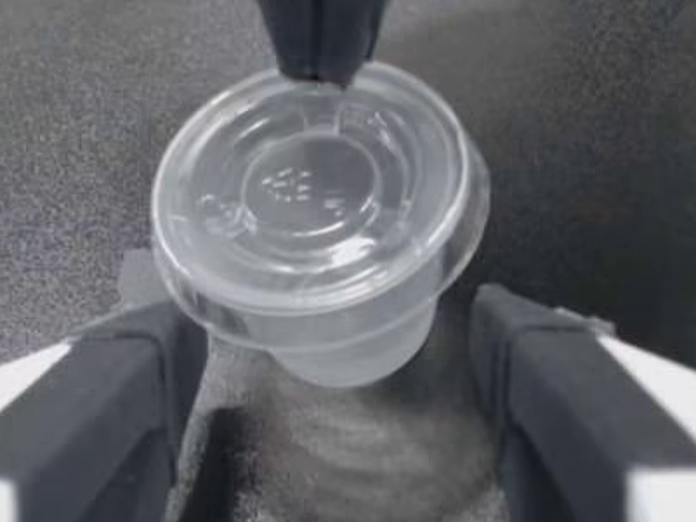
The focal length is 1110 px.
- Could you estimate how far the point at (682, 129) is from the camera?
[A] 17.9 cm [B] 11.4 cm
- A
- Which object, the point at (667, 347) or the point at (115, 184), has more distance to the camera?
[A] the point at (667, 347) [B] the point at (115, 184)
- B
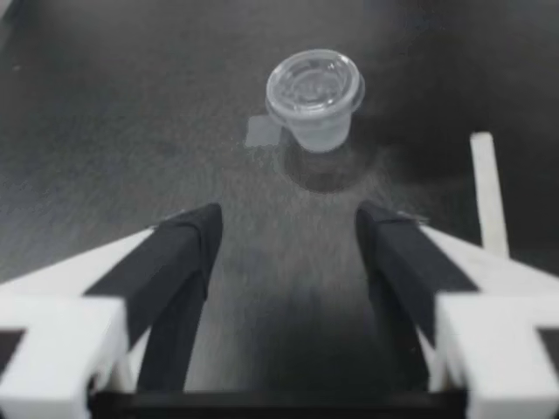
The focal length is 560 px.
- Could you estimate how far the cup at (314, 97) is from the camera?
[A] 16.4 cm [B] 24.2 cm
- B
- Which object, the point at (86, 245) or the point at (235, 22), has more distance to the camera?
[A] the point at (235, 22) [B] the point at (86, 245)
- A
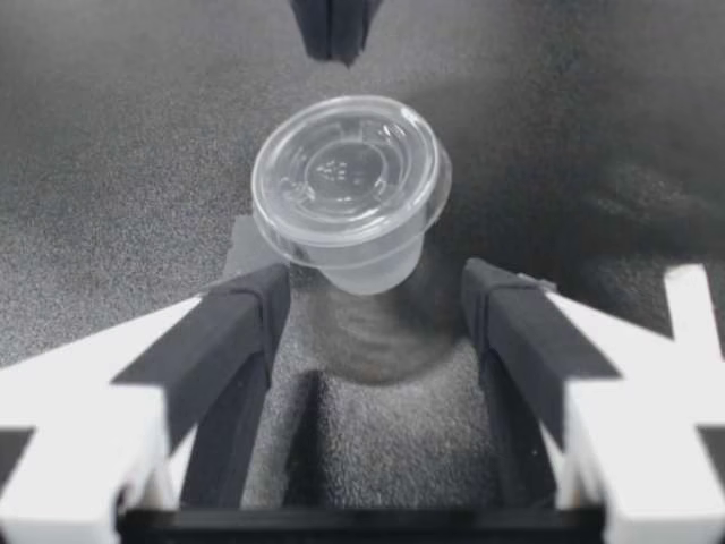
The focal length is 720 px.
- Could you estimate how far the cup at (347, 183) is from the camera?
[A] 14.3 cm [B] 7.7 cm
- A
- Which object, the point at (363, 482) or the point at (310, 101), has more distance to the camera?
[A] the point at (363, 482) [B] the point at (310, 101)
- B
